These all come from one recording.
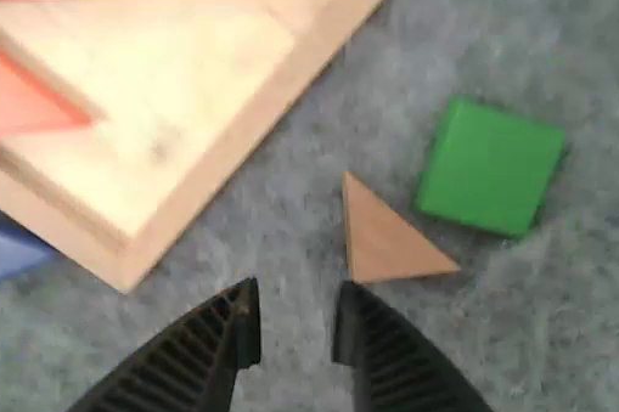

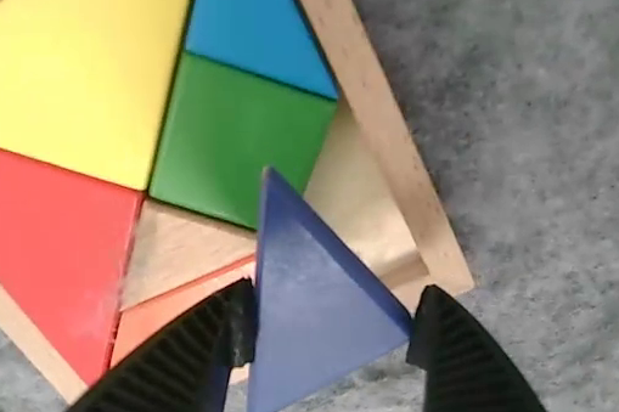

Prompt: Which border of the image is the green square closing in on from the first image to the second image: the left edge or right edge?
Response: left edge

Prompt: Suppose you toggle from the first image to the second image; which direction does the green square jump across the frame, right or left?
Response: left

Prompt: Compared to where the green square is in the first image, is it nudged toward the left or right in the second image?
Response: left

